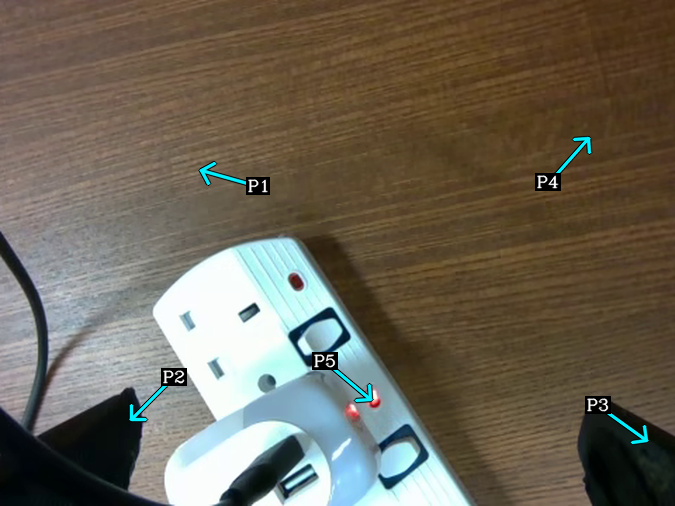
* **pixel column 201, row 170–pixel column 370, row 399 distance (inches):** 5.0
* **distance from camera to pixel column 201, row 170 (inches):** 8.4
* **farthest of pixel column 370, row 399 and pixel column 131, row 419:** pixel column 370, row 399
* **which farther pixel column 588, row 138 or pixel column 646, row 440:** pixel column 588, row 138
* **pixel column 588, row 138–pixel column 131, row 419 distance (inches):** 7.6
